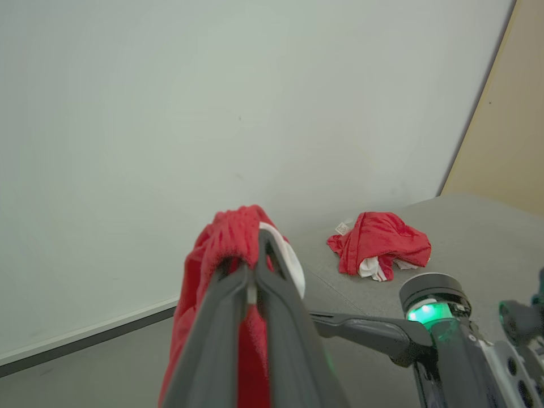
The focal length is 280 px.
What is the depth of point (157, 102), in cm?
58.8
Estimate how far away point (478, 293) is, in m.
0.525
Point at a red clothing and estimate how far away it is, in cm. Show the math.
Pixel: (381, 237)
Edge pixels: (339, 261), (417, 230)
Apparent size = sqrt((417 - 339)^2 + (261 - 230)^2) = 84 px
True size ≈ 18.1 cm
Distance = focal length * true size / apparent size = 280 * 18.1 / 84 = 60.3 cm
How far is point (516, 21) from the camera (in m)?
1.177
